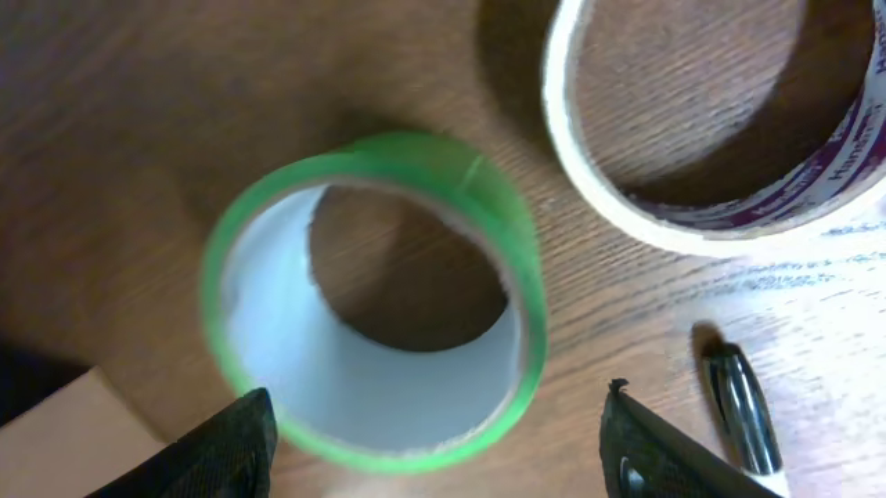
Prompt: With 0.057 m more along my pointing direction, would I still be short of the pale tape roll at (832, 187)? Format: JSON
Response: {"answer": false}

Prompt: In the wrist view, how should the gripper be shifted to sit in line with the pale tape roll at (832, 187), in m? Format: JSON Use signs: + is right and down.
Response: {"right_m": 0.098, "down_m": -0.039}

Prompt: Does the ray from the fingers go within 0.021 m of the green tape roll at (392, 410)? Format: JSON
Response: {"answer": false}

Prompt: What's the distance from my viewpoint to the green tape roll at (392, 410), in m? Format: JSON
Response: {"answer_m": 0.142}

